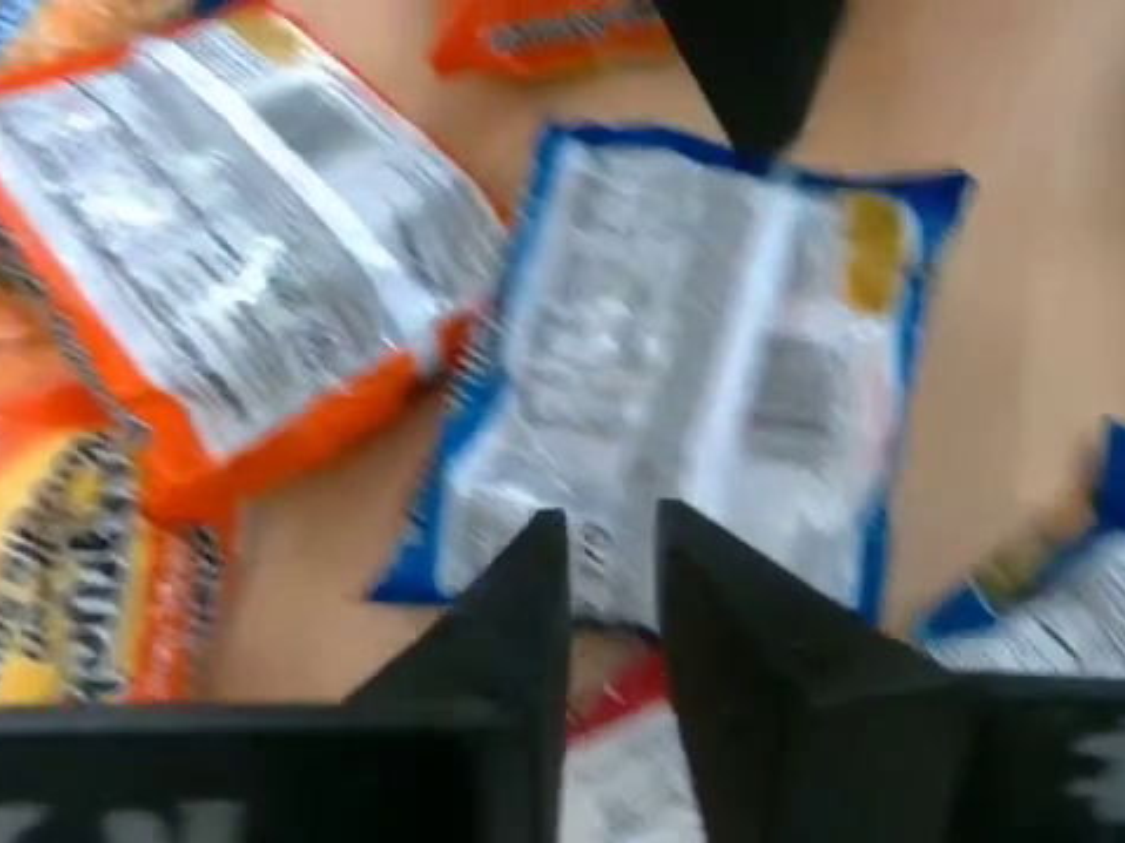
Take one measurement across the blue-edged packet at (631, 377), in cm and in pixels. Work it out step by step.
Real span ≈ 9.8 cm
Edge pixels: (473, 343), (900, 435)
Span in pixels = √((900 − 473)² + (435 − 343)²) = 437 px
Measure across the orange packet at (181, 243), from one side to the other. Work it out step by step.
Real span ≈ 10.4 cm
Edge pixels: (55, 325), (390, 109)
Span in pixels = √((390 − 55)² + (325 − 109)²) = 399 px
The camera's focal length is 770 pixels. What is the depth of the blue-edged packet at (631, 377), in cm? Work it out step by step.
Depth = focal length × real span ÷ span in pixels = 770 × 9.8 ÷ 437 = 17.3 cm
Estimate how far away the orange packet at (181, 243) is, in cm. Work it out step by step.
Depth = focal length × real span ÷ span in pixels = 770 × 10.4 ÷ 399 = 20.1 cm
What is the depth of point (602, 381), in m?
0.171
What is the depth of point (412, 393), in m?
0.198
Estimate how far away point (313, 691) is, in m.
0.183
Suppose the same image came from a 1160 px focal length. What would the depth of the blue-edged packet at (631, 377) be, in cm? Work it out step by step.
Depth = focal length × real span ÷ span in pixels = 1160 × 9.8 ÷ 437 = 26.0 cm
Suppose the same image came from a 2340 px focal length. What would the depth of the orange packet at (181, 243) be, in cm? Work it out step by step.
Depth = focal length × real span ÷ span in pixels = 2340 × 10.4 ÷ 399 = 61.0 cm
